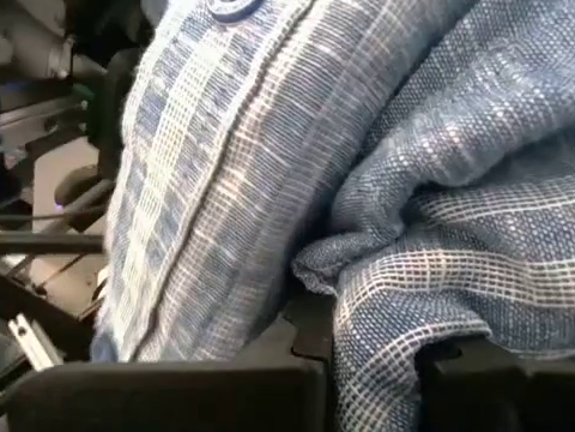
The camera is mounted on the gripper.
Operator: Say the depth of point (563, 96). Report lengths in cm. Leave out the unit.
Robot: 6.7
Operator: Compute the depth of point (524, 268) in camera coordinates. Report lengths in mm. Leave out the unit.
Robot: 72
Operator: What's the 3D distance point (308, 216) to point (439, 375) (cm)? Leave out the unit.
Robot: 4.8
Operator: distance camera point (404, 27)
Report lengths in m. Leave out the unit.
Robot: 0.079
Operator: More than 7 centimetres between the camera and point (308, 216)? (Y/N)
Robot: Y
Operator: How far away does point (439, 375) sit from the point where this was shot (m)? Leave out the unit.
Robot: 0.057
